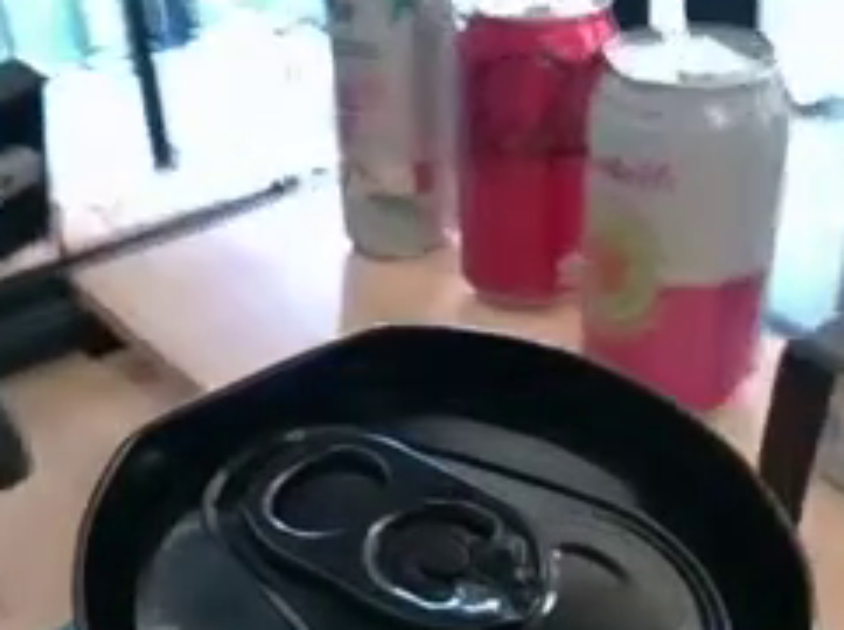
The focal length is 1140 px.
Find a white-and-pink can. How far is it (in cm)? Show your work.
Position in the image: (688, 99)
Endpoints: (587, 211), (776, 222)
Span in pixels = √((776 - 587)² + (222 - 211)²) = 189 px
Real span ≈ 6.0 cm
Depth = focal length × real span / span in pixels = 1140 × 6.0 / 189 = 36.2 cm
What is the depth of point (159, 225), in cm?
62.6
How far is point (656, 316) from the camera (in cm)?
38.1
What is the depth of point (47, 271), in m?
0.592
